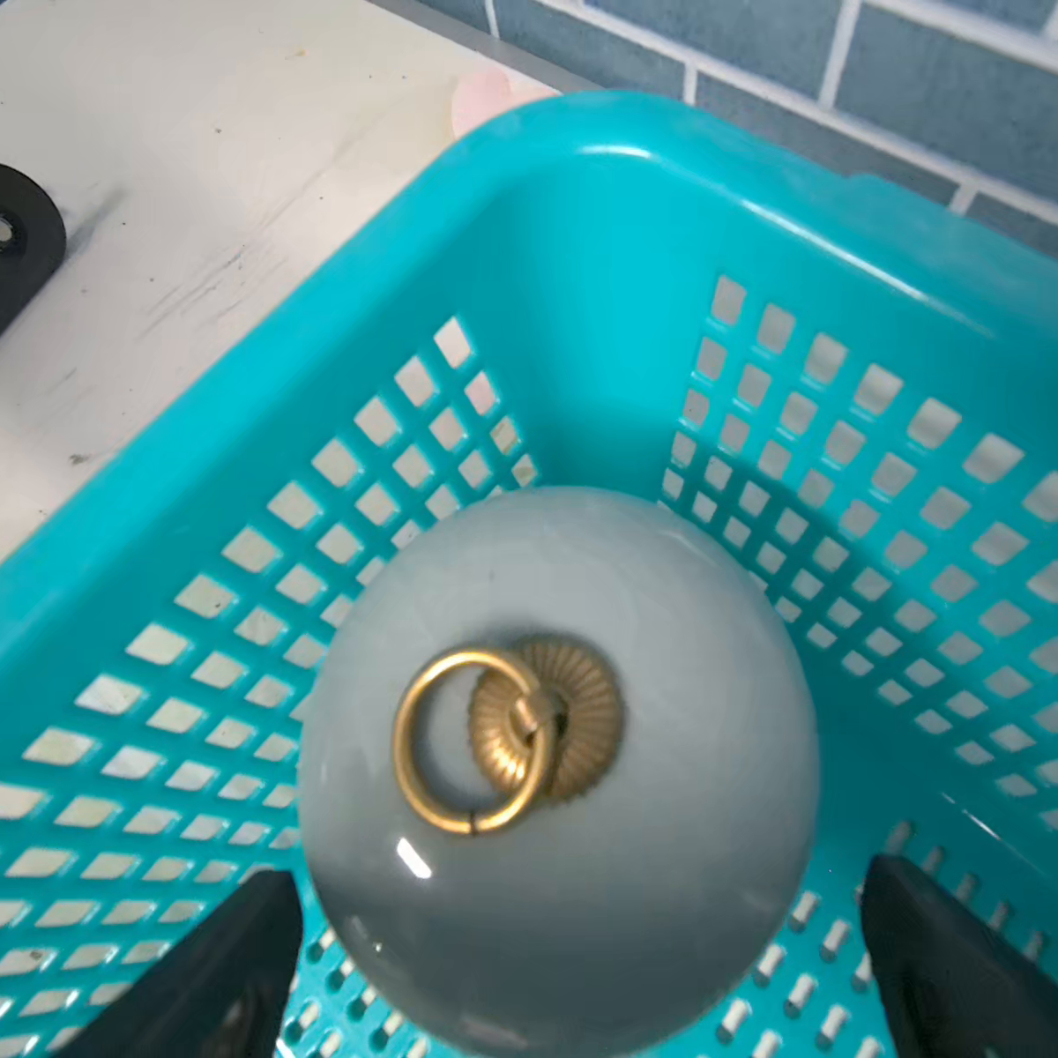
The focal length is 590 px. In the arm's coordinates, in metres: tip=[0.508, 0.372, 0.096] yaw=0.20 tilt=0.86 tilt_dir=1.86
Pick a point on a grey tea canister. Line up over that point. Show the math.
Grey tea canister: at (553, 733)
Spot straight below the gripper: (563, 881)
Offset right in the picture ≈ 0.002 m
Offset up in the picture ≈ 0.018 m
Picture right, in the arm's axes = (cos(yaw), sin(yaw)) = (cos(0.20), sin(0.20)) = (0.980, 0.199)
Picture up, in the arm's axes = (-sin(yaw), cos(yaw)) = (-0.199, 0.980)
Move = offset right · picture right + offset up · picture up = 0.002 · (0.980, 0.199) + 0.018 · (-0.199, 0.980) = (-0.002, 0.018) m
Goal = tip + move = (0.508, 0.372) + (-0.002, 0.018) = (0.506, 0.390) m
Distance to move = √((-0.002)² + 0.018²) = 0.018 m
Lined up already (within 0.02 m)? 0.018 < 0.02, so yes
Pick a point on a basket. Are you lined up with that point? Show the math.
Basket: at (627, 184)
Spot straight below the gripper: (563, 881)
Offset right in the picture ≈ 0.015 m
Offset up in the picture ≈ 0.108 m
Picture right, in the arm's axes = (cos(yaw), sin(yaw)) = (cos(0.20), sin(0.20)) = (0.980, 0.199)
Picture up, in the arm's axes = (-sin(yaw), cos(yaw)) = (-0.199, 0.980)
Move = offset right · picture right + offset up · picture up = 0.015 · (0.980, 0.199) + 0.108 · (-0.199, 0.980) = (-0.007, 0.109) m
Goal = tip + move = (0.508, 0.372) + (-0.007, 0.109) = (0.501, 0.481) m
Distance to move = √((-0.007)² + 0.109²) = 0.109 m
Lined up (within 0.02 m)? 0.109 ≥ 0.02, so no
